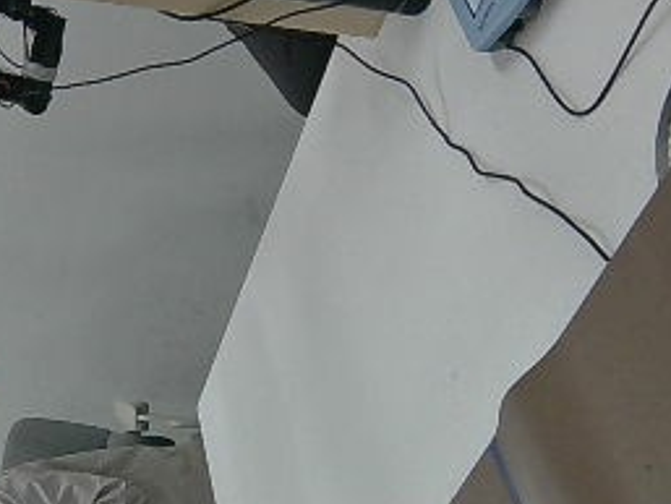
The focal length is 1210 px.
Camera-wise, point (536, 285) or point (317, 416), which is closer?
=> point (536, 285)
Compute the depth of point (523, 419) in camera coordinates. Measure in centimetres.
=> 80.4 cm
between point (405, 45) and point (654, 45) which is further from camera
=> point (405, 45)
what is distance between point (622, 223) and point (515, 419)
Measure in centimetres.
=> 18.6 cm
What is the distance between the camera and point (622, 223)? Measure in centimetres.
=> 91.2 cm
